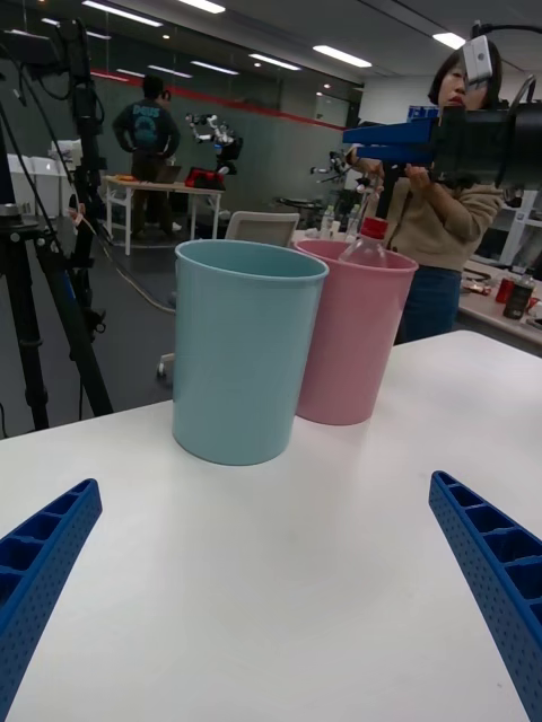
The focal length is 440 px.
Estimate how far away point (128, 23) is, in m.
4.605
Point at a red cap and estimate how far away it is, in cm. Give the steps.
Location: (372, 229)
Edges: (362, 225), (385, 231)
Span in the image = √((385 - 362)² + (231 - 225)²) = 24 px
Physical span ≈ 2.8 cm
Depth = focal length · physical span / span in the image = 440 · 2.8 / 24 = 51.3 cm
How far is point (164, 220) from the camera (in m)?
4.694
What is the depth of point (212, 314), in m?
0.384
